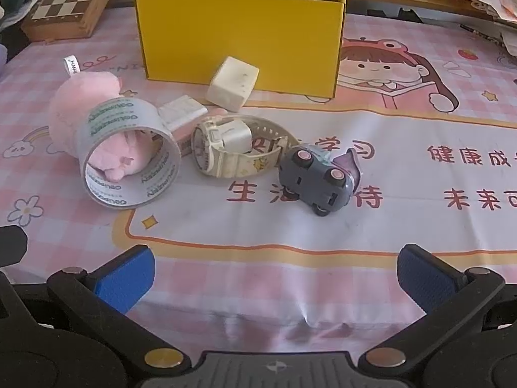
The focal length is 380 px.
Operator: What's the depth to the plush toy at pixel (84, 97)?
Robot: About 28.9 centimetres.
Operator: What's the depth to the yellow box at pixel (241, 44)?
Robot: About 40.8 centimetres.
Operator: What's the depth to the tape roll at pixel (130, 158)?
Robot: About 30.3 centimetres.
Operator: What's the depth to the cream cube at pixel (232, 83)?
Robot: About 39.5 centimetres.
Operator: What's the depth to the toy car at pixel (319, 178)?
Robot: About 28.8 centimetres.
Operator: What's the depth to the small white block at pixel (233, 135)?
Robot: About 33.9 centimetres.
